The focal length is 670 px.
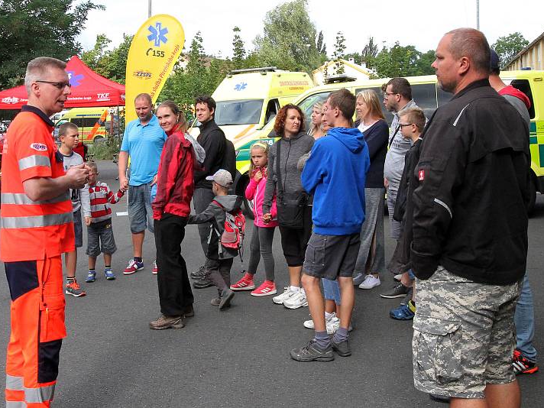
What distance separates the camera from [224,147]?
7230 mm

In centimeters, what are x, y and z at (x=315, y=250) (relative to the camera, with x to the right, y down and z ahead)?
(33, 35, 500)

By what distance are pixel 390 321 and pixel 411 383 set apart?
145 centimetres

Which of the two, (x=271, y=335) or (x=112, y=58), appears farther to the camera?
(x=112, y=58)

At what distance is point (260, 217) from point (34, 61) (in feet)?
11.7

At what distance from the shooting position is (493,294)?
301cm

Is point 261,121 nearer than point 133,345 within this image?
No

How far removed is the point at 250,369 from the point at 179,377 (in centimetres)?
51

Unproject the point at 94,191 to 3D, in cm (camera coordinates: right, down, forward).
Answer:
(-198, -14, 747)

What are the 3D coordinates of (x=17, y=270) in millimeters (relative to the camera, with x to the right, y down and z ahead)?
(-1337, 351, 3525)

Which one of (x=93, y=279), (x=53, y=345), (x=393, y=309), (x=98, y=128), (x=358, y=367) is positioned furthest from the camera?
(x=98, y=128)

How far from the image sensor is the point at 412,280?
20.6 feet

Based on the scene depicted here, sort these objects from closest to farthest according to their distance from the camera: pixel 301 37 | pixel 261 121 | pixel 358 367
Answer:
pixel 358 367
pixel 261 121
pixel 301 37

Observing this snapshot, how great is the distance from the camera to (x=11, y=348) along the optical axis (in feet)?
11.8

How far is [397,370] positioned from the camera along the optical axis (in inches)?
187

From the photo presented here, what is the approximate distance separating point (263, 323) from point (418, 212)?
127 inches

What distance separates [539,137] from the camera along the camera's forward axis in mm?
11062

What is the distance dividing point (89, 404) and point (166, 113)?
2.75 metres

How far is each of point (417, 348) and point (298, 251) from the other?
355cm

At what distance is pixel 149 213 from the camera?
796cm

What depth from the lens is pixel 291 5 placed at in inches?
2276

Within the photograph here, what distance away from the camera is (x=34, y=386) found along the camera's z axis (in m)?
3.50

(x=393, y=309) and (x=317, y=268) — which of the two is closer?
(x=317, y=268)
